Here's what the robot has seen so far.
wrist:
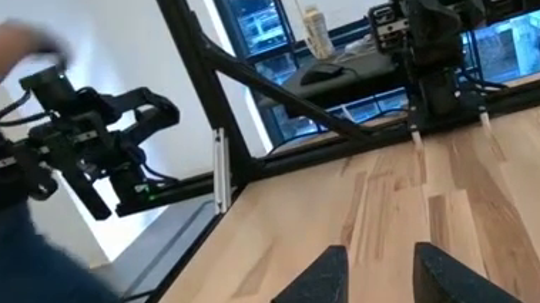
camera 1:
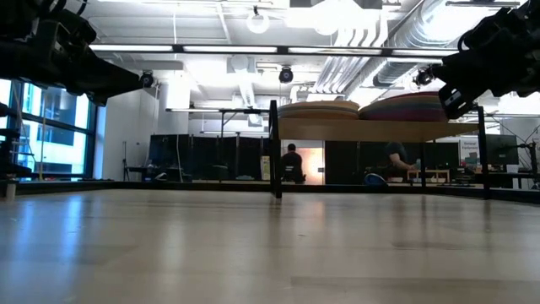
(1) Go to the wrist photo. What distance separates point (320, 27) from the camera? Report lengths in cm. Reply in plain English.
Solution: 154 cm, roughly.
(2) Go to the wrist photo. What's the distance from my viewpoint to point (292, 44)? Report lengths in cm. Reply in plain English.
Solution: It's 352 cm away.
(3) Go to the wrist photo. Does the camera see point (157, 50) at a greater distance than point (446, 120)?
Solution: yes
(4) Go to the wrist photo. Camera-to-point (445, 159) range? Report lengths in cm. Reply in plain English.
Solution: Around 61 cm.
